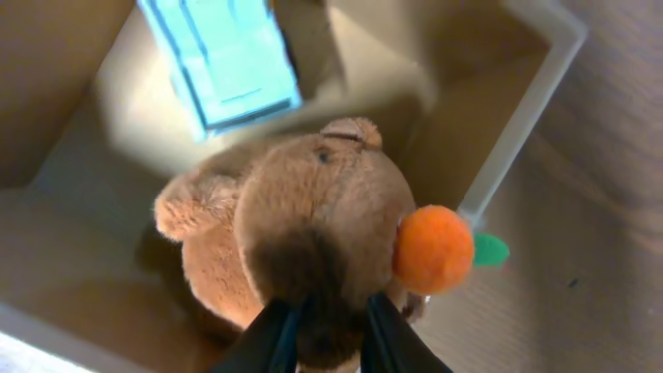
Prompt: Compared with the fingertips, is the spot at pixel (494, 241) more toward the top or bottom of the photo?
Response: top

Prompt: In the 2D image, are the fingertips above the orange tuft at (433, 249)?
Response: no

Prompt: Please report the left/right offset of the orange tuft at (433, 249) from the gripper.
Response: right 0.028 m

